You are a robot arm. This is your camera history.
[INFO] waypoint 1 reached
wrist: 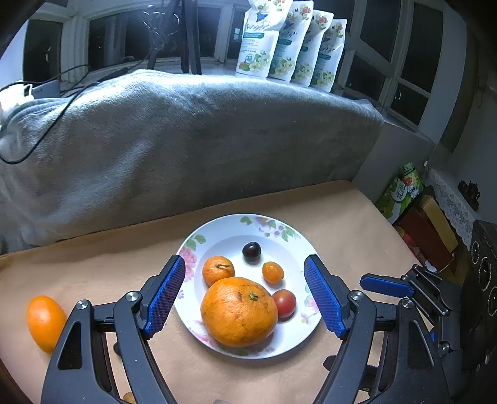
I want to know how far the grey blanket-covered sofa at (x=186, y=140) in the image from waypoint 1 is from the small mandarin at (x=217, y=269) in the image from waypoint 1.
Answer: 0.140 m.
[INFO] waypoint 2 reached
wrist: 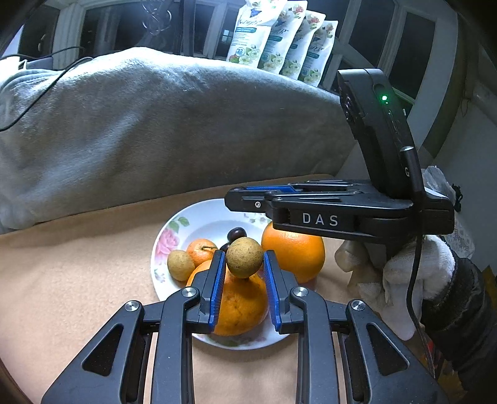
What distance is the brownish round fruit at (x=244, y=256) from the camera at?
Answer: 0.114 m.
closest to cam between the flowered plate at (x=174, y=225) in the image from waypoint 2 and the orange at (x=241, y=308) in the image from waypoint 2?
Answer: The orange.
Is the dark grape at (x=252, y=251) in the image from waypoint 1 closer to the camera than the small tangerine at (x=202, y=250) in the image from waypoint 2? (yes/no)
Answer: No.
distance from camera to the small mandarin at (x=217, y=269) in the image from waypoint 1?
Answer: 0.195 m.
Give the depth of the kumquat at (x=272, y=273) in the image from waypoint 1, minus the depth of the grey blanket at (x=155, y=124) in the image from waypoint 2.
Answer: 0.048 m.
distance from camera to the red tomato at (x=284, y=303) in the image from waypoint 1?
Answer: 0.180 m.
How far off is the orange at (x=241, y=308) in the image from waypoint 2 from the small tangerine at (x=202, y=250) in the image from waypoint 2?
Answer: 0.079 m.
